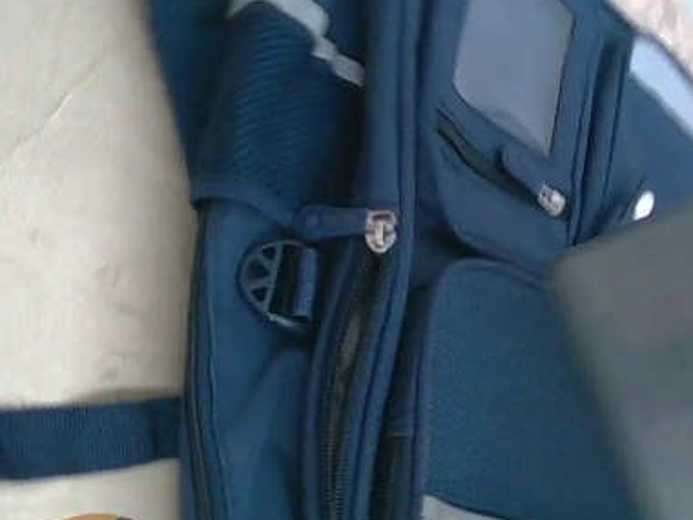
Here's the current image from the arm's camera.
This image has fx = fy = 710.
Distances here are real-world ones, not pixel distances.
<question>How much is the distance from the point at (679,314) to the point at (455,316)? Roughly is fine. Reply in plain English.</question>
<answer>~8 cm</answer>
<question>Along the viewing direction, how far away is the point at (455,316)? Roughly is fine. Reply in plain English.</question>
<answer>It's about 26 cm away.</answer>
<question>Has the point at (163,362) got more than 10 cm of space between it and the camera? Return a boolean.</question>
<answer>true</answer>
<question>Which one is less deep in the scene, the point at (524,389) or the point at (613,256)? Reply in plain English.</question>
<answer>The nearer one is the point at (613,256).</answer>
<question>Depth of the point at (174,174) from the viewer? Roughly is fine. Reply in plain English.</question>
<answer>28 cm, roughly.</answer>
